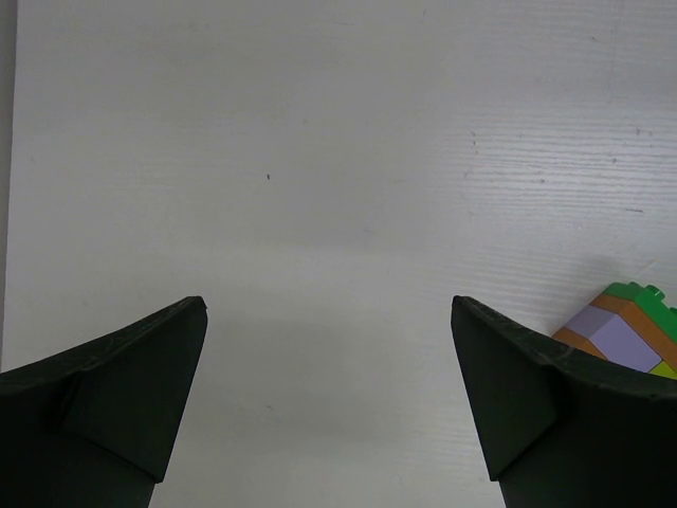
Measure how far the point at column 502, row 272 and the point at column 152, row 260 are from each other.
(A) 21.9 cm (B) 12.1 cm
A

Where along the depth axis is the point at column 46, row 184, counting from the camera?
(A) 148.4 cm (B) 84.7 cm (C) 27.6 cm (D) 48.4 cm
C

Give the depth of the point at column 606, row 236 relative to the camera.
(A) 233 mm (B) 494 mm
A

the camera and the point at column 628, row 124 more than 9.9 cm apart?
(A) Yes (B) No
A

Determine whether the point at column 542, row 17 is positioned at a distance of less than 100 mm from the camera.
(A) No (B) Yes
A

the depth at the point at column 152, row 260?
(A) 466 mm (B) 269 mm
B

